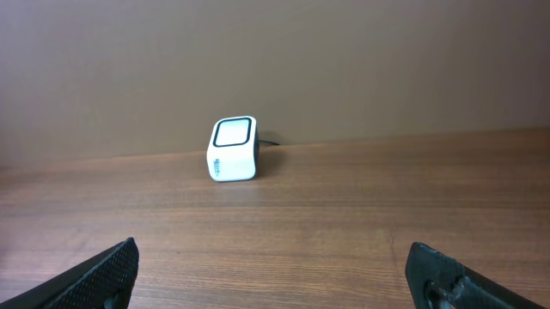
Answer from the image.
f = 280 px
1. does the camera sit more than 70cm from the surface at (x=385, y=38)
No.
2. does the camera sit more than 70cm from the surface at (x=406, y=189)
No.
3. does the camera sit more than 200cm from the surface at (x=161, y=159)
No.
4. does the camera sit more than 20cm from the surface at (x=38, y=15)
Yes.
